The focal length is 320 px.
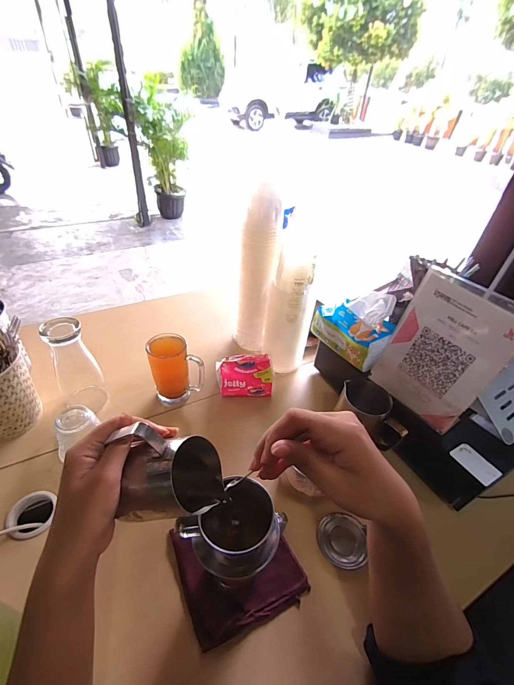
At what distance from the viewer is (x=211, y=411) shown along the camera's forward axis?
604 mm

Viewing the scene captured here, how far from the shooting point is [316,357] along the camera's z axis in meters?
0.69

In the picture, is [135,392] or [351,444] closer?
[351,444]

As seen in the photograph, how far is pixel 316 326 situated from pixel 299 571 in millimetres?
428

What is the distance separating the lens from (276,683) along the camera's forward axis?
31.6 centimetres

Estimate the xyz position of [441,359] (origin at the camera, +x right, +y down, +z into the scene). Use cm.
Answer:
(27.1, 2.8, 47.4)

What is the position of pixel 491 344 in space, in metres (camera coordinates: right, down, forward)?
(0.307, 0.005, 0.425)

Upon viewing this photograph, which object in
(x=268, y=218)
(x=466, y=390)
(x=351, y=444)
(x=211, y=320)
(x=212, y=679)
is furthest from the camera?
(x=211, y=320)

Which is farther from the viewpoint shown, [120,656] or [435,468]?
[435,468]

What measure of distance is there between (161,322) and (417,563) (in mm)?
724

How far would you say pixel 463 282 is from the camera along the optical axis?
1.448 ft

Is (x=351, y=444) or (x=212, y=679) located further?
(x=212, y=679)

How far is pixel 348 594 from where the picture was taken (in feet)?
1.26

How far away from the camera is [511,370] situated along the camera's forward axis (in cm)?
55.0

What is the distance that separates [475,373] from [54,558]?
0.52 metres

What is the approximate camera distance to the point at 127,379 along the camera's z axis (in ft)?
2.16

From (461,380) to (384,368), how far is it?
0.12 metres

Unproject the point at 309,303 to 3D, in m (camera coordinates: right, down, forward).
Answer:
(0.101, -0.070, 0.634)

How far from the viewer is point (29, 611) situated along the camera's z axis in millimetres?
220

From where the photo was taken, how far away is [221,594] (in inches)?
14.23

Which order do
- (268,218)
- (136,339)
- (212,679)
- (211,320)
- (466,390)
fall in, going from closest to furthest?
(212,679)
(466,390)
(268,218)
(136,339)
(211,320)

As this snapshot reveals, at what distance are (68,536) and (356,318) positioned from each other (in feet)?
1.69

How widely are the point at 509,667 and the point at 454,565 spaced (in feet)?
0.73
